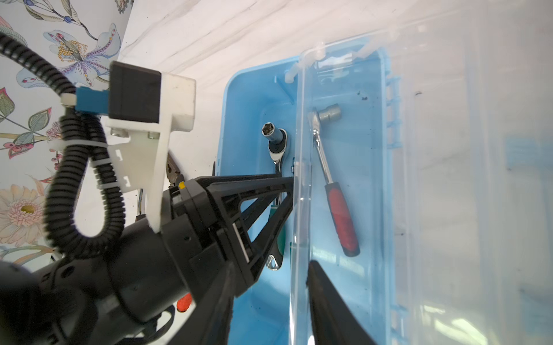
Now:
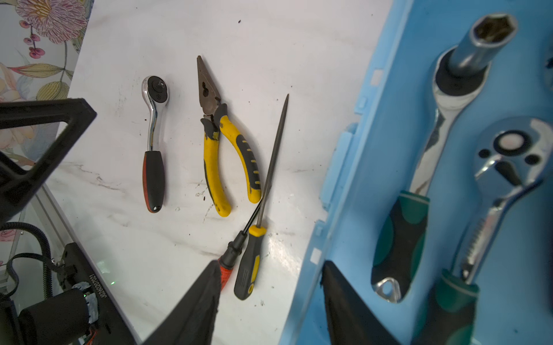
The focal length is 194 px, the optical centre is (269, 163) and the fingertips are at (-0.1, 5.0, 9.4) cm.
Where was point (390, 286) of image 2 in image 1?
[273, 261]
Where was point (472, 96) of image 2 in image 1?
[282, 152]
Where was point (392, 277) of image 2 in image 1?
[271, 255]
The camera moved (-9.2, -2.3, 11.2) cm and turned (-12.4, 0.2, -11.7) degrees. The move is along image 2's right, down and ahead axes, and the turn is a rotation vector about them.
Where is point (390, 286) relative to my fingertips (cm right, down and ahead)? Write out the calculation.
In image 1: (273, 261)
Lens distortion: small
With the camera's turn undone = (273, 261) rotated by (12.4, -0.2, 11.7) degrees = (258, 212)
Disparity in x = 258 - 390 = -132 px
Pixels from centre = 258 - 269 = -11 px
Depth = (focal length · move right - pixels from centre · move ahead) / disparity = (194 · (-9.2) - (-11) · 11.2) / (-132) = (-1784.8 - (-123.2)) / (-132) = -1661.6 / (-132) = 12.6 cm
Right of the camera ≈ 8.0 cm
Down from the camera ≈ 7.5 cm
From the fingertips = (right, down, depth) - fingertips = (8.0, 7.5, 12.6) - (-0.1, 5.0, 9.4) = (8.1, 2.5, 3.2) cm
Would the fingertips close on that exact spot? no
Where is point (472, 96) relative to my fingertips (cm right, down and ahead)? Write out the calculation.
In image 1: (282, 152)
Lens distortion: small
With the camera's turn undone = (282, 152) rotated by (12.4, -0.2, 11.7) degrees = (288, 112)
Disparity in x = 288 - 472 = -184 px
Pixels from centre = 288 - 269 = 19 px
Depth = (focal length · move right - pixels from centre · move ahead) / disparity = (194 · (-9.2) - 19 · 11.2) / (-184) = (-1784.8 - 212.8) / (-184) = -1997.6 / (-184) = 10.9 cm
Right of the camera ≈ 11.5 cm
Down from the camera ≈ -3.5 cm
From the fingertips = (right, down, depth) - fingertips = (11.5, -3.5, 10.9) - (-0.1, 5.0, 9.4) = (11.6, -8.5, 1.5) cm
Would the fingertips close on that exact spot? no
